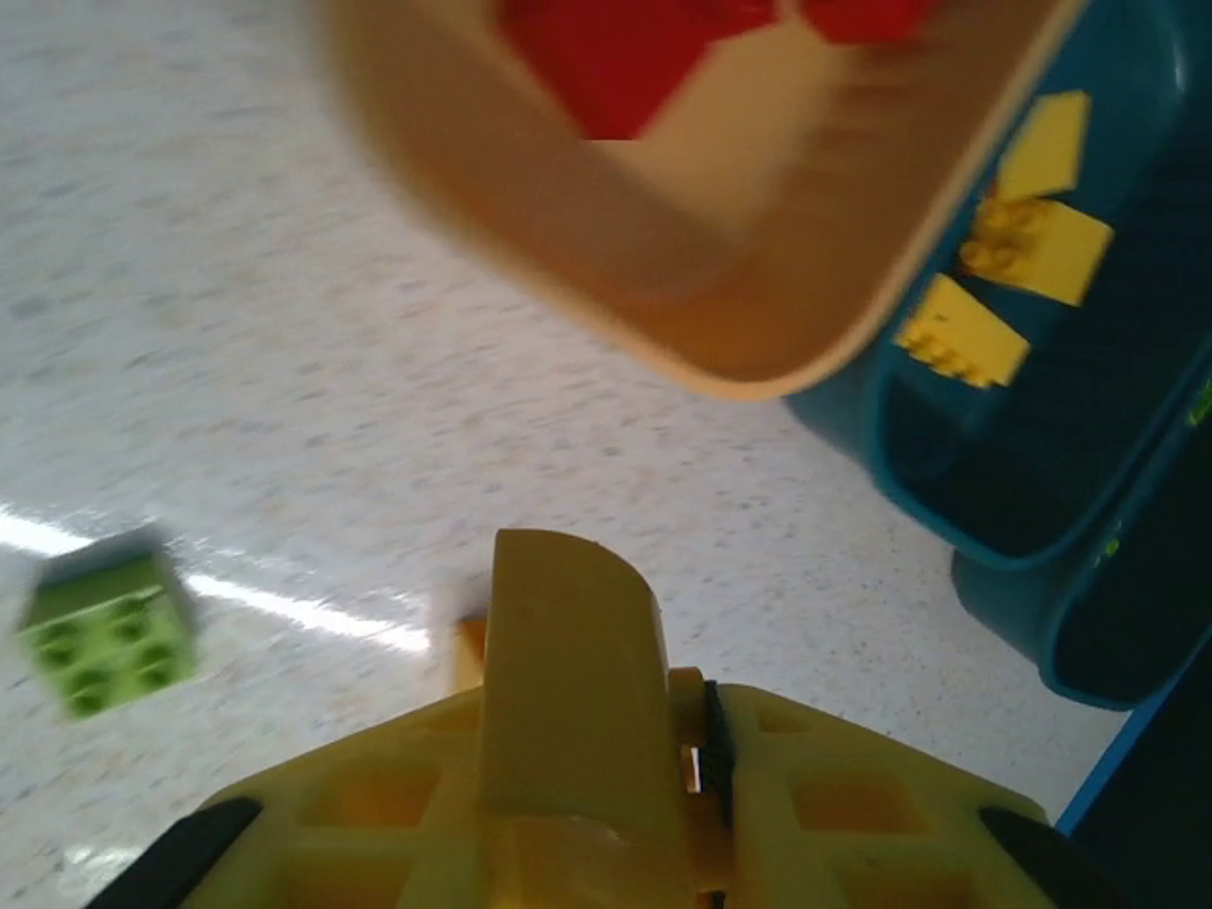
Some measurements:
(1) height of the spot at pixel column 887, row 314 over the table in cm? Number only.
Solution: 6.2
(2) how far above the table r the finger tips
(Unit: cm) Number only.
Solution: 15.0
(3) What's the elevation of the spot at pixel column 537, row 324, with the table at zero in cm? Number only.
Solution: 0.0
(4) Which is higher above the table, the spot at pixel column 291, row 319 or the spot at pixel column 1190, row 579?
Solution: spot at pixel column 1190, row 579
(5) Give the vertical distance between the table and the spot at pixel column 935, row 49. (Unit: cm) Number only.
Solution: 3.4
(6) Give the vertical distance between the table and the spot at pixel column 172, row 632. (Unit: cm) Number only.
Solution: 1.9
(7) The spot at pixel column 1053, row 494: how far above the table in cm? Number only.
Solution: 5.0
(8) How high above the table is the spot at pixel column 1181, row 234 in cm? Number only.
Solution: 3.4
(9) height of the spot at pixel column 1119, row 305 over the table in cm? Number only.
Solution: 2.8
